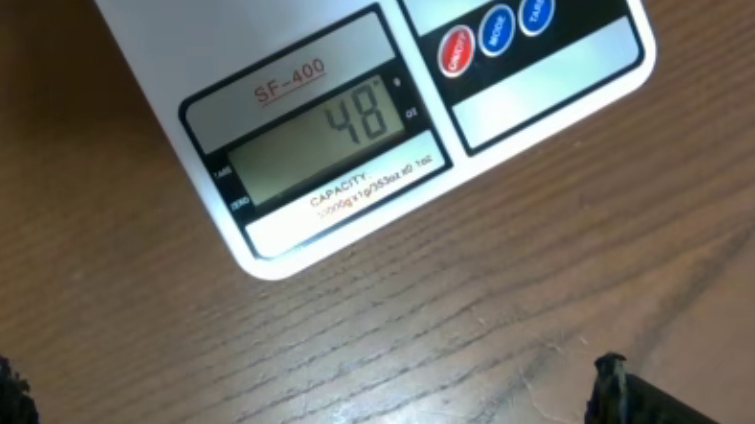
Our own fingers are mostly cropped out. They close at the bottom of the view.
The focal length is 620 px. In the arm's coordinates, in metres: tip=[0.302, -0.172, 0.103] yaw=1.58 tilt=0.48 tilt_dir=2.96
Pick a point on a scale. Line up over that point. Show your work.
Scale: pixel (328, 129)
Going straight down, the gripper lands at: (275, 295)
Error right in the image ≈ 0.014 m
Error up in the image ≈ 0.053 m
Image right, in the arm's axes = (cos(yaw), sin(yaw)) = (cos(1.58), sin(1.58)) = (-0.009, 1.000)
Image up, in the arm's axes = (-sin(yaw), cos(yaw)) = (-1.000, -0.009)
Move = error right * image right + error up * image up = 0.014 * (-0.009, 1.000) + 0.053 * (-1.000, -0.009) = (-0.053, 0.014) m
New position = tip + move = (0.302, -0.172) + (-0.053, 0.014) = (0.249, -0.158) m
Distance to move = sqrt((-0.053)^2 + 0.014^2) = 0.055 m
Lined up already (within 0.02 m)? 0.055 >= 0.02, so no
